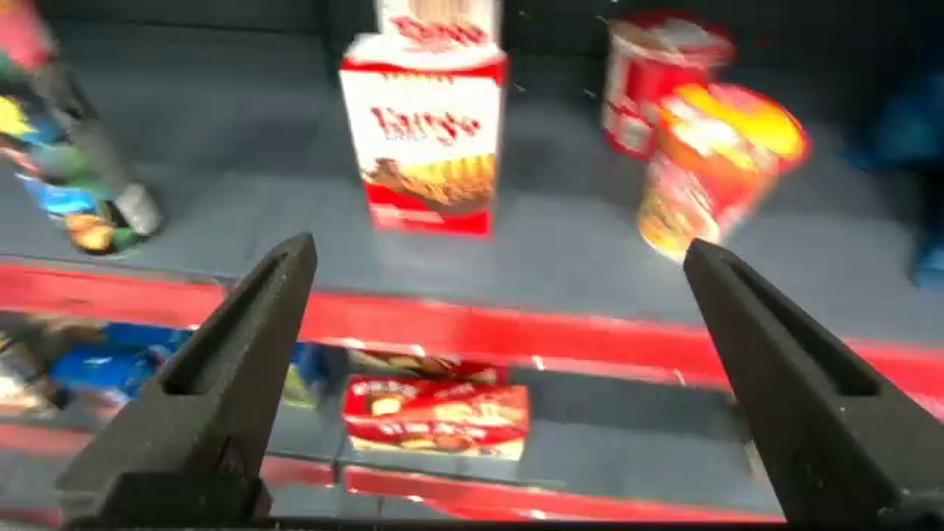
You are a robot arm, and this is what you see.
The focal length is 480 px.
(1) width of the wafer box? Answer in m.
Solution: A gripper closing on the wafer box needs an opening of about 0.102 m.
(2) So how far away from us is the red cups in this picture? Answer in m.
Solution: The red cups has a depth from the camera of 0.302 m.
